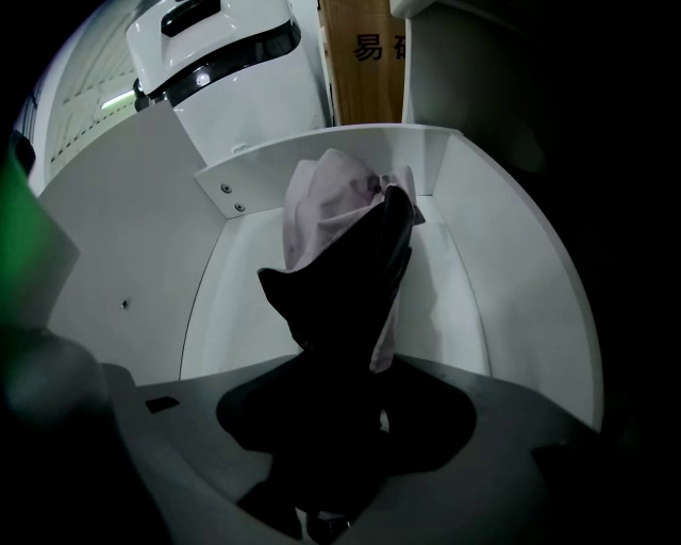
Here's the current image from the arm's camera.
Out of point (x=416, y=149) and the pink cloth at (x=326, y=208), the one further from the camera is point (x=416, y=149).
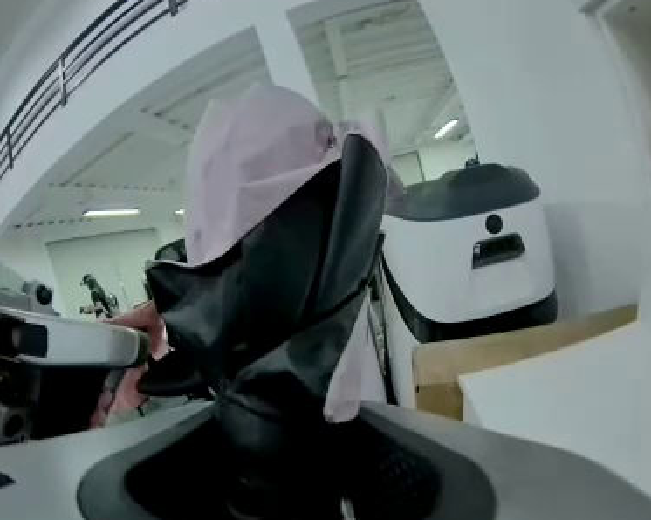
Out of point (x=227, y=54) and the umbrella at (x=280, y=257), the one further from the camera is point (x=227, y=54).
